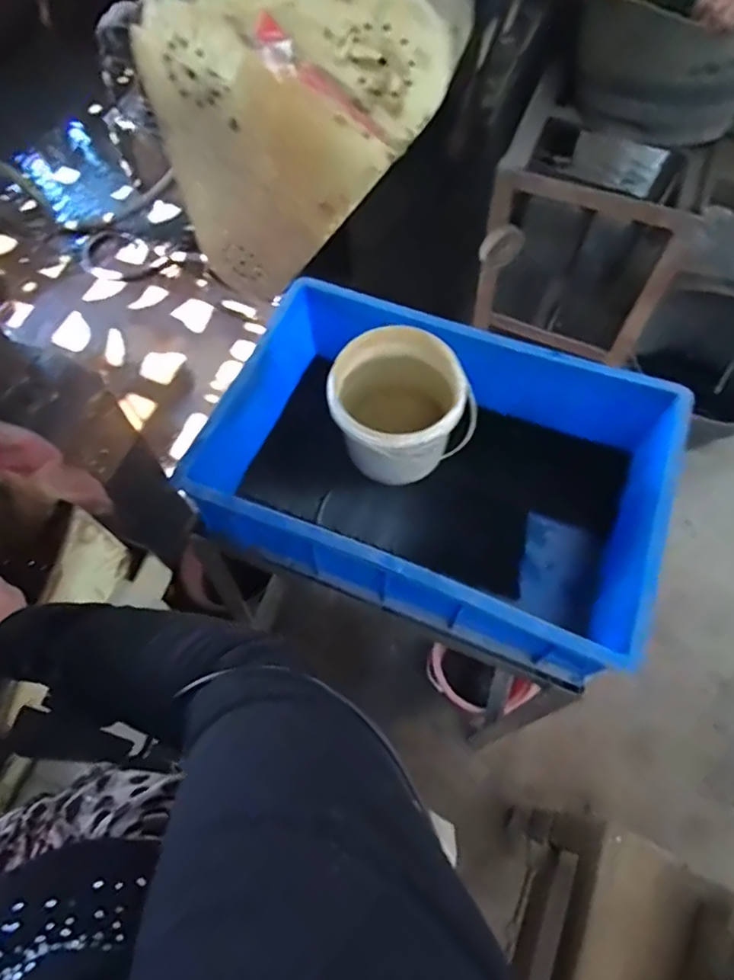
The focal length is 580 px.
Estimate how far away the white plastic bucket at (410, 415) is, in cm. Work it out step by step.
Opposite edges: (401, 325), (401, 486)
Physical size ≈ 20.5 cm
Apparent size = 486 - 325 = 161 px
Depth = focal length * physical size / apparent size = 580 * 20.5 / 161 = 73.9 cm
